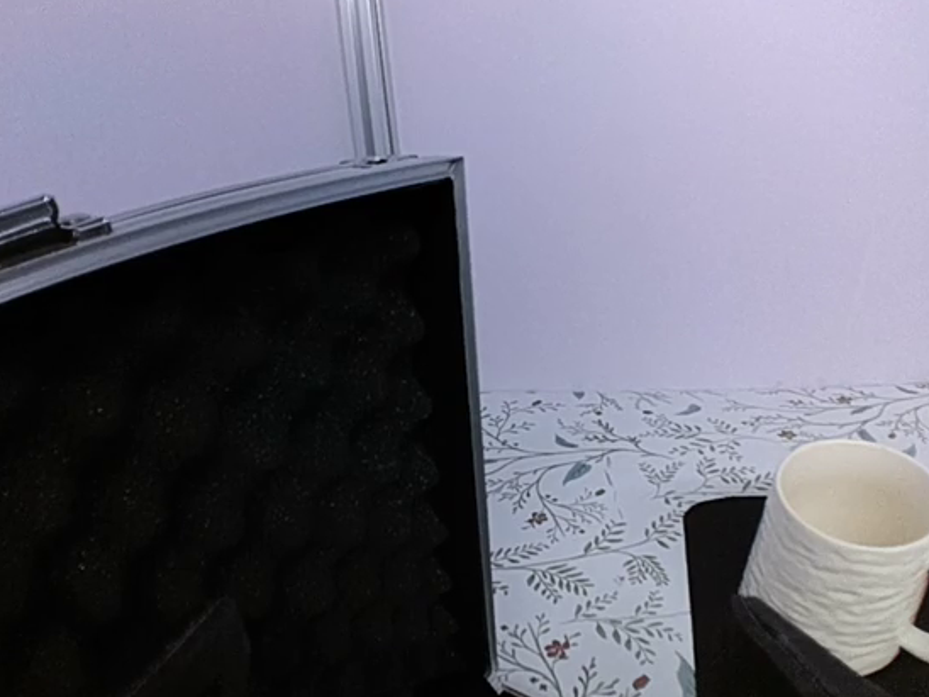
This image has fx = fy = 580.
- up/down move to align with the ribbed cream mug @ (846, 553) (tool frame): 73 millimetres down
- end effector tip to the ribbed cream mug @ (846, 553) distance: 183 millimetres
